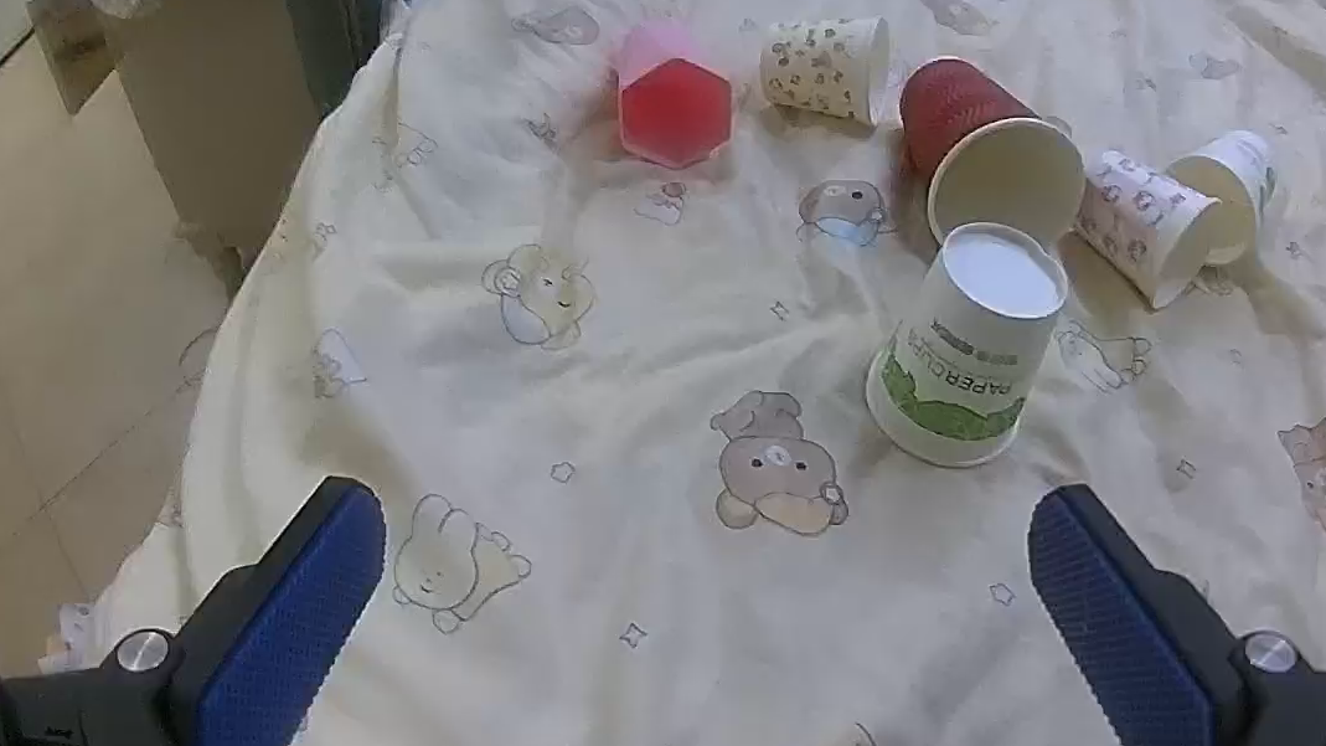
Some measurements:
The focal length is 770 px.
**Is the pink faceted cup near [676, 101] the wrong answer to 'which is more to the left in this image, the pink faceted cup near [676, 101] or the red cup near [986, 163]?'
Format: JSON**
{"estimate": "no"}

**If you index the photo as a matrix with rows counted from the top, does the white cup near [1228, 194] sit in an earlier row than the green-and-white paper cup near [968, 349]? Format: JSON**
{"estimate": "yes"}

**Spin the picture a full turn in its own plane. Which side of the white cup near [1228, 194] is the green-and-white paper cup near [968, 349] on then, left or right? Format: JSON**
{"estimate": "left"}

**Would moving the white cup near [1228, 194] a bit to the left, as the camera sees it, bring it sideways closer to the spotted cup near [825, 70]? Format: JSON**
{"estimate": "yes"}

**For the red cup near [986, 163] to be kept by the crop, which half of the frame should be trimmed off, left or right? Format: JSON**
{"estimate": "left"}

